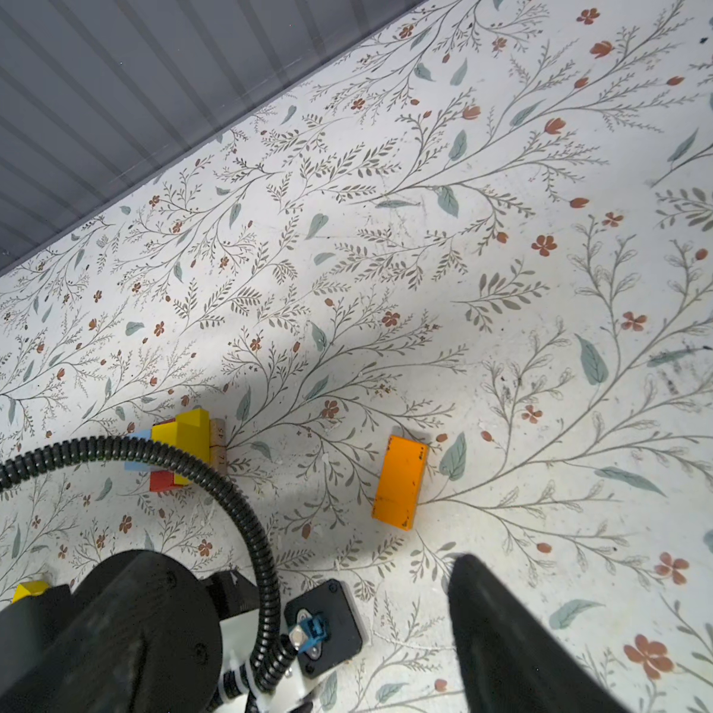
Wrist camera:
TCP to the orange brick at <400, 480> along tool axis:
15.6 cm
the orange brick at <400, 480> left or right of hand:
right
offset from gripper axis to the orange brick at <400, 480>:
right 7.0 cm / down 12.4 cm
